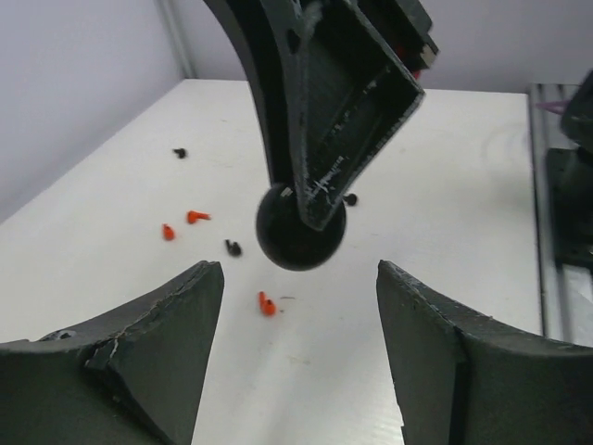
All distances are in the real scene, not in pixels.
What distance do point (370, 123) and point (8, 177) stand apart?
23.90 inches

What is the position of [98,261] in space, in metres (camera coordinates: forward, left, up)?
(0.452, 0.249, -0.045)

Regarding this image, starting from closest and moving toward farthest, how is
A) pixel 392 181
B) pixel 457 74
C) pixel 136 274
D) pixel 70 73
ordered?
pixel 136 274
pixel 392 181
pixel 70 73
pixel 457 74

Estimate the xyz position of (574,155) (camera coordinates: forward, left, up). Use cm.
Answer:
(38.9, -30.1, 7.7)

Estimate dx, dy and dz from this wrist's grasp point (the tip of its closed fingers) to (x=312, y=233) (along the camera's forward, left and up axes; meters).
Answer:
(0.023, -0.007, 0.015)

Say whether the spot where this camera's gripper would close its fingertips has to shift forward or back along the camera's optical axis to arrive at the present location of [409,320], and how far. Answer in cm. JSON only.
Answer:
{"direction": "back", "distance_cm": 4.7}

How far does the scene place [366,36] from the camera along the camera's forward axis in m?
0.14

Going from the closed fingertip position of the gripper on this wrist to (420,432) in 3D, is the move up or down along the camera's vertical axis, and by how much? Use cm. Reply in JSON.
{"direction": "down", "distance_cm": 3.5}

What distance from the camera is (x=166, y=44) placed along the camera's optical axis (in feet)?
2.59

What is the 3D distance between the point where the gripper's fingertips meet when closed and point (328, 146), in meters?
0.06

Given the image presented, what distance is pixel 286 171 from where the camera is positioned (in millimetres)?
185

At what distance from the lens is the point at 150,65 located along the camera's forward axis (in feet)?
2.50

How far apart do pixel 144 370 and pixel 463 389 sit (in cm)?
6.7

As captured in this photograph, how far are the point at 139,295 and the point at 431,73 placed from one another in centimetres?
61.9

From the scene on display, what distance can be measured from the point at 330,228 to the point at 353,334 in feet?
0.65

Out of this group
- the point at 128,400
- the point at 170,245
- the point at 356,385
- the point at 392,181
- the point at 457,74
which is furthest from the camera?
the point at 457,74

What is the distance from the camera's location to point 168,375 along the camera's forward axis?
9.4cm

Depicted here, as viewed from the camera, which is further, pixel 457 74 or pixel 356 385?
pixel 457 74

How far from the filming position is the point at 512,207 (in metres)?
0.43

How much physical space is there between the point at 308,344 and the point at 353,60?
0.848 feet

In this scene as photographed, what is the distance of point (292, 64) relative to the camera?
0.14 meters

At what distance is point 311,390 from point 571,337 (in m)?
0.23

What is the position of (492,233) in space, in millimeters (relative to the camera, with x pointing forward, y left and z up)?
(404, -219, -8)

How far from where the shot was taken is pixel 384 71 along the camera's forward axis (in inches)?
6.11

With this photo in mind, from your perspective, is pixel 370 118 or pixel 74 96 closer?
pixel 370 118

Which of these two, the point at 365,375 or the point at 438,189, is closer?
the point at 365,375

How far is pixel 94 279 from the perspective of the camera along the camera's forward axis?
1.417 feet
